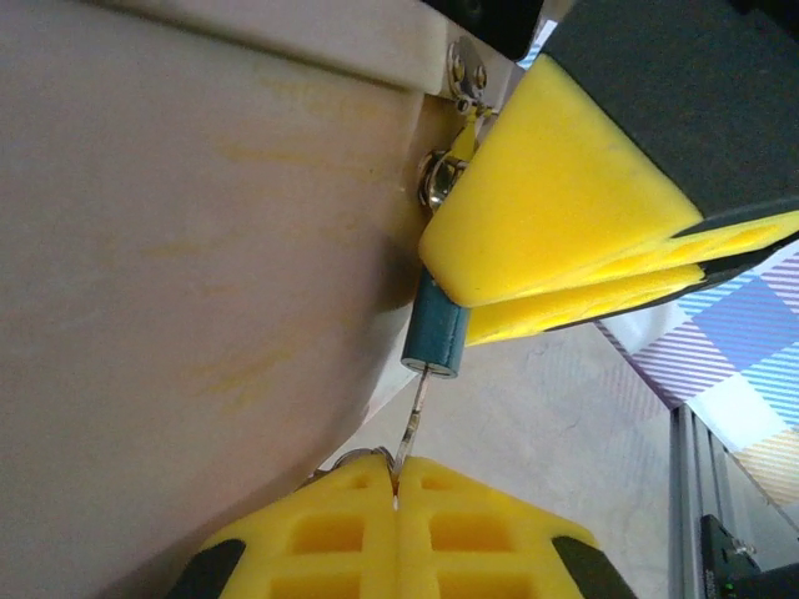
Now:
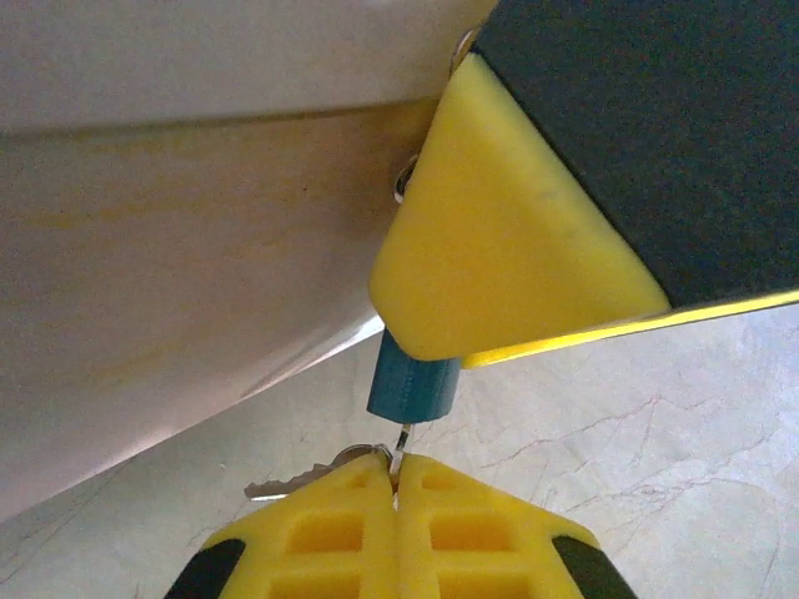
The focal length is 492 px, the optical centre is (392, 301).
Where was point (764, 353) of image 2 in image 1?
[545, 452]
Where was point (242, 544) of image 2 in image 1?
on the gripper
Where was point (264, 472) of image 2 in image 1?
out of view
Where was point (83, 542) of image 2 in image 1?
out of view
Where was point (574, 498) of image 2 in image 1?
out of view
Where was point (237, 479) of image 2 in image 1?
out of view
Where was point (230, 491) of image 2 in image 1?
out of view
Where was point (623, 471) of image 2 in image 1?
hidden
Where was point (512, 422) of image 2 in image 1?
hidden
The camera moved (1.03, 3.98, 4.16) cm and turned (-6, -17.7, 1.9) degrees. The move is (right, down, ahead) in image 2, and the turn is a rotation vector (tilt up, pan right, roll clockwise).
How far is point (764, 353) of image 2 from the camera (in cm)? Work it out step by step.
Match in image 1: (545, 452)
Lens distortion: small
Without the rotation = (545, 452) rotated by (6, 17.7, -1.9) degrees = (734, 408)
Parallax in y = 408 - 353 = 55 px
Pixels from centre = 408 - 301 = 107 px
Depth = (focal length * move down - pixels from centre * move ahead) / parallax = (492 * 3.98 - 107 * 4.16) / 55 = (1958.16 - 445.12) / 55 = 1513.04 / 55 = 27.5 cm
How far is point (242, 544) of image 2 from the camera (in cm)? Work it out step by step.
Match in image 1: it moves with the camera, so can't triangulate
Depth by eye ~ 6.2 cm
